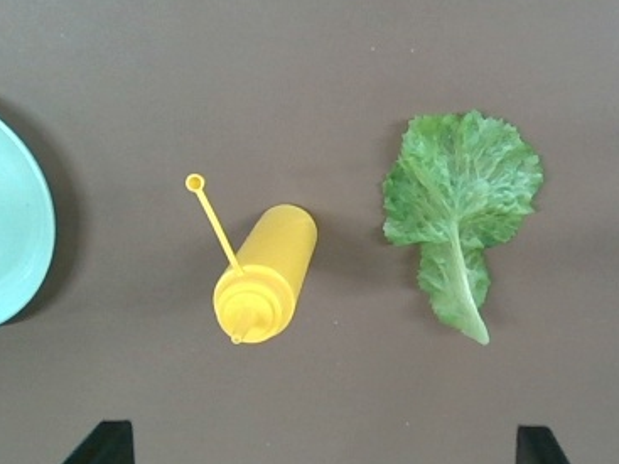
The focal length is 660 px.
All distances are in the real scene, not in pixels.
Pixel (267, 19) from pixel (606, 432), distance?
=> 43.5 cm
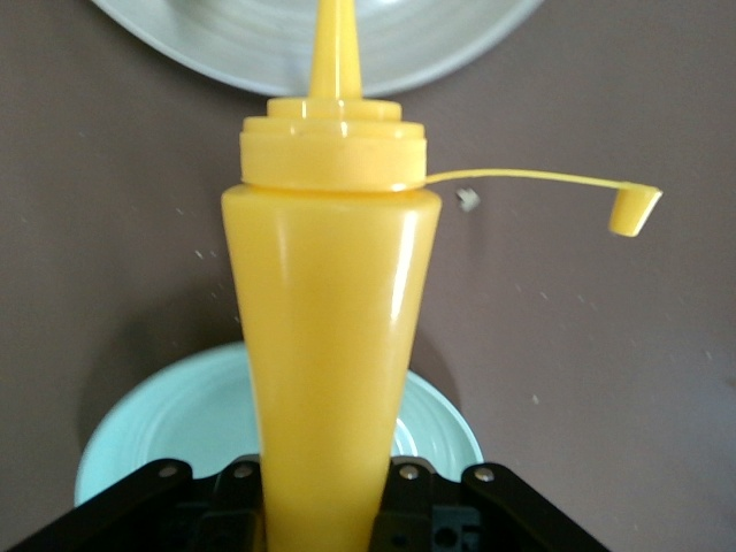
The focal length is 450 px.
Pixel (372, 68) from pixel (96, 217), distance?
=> 13.0 cm
